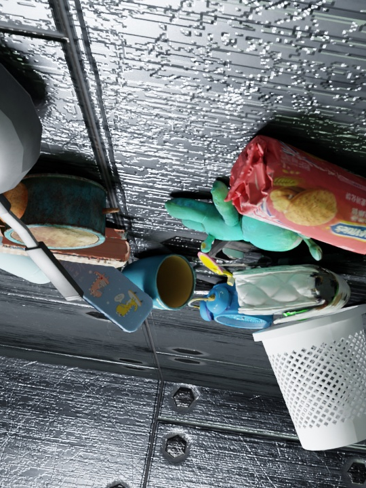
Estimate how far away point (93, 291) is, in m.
0.86
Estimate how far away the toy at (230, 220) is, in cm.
71.1
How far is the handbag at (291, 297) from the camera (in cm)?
85.2
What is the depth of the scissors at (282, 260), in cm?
87.1
